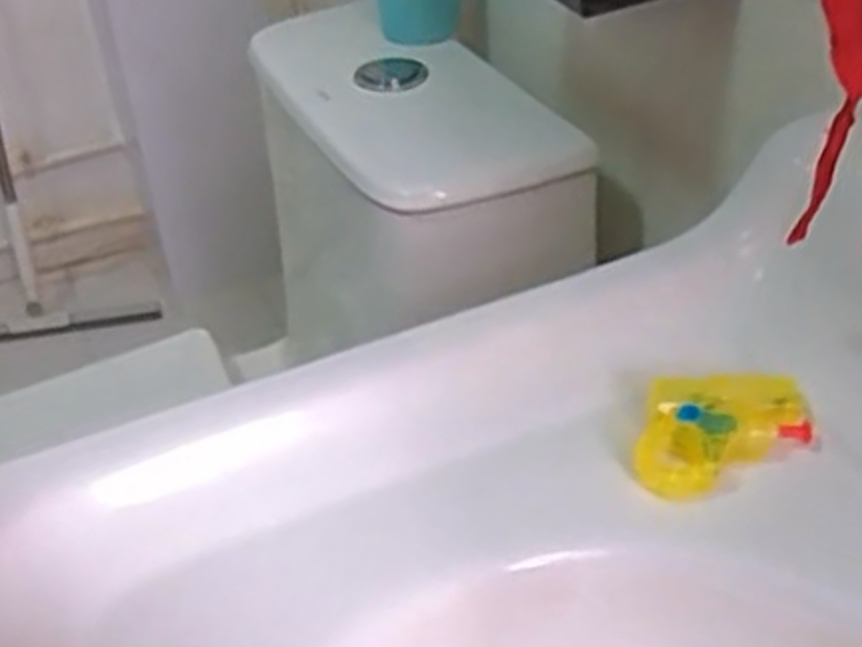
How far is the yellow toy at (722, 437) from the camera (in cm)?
47.7
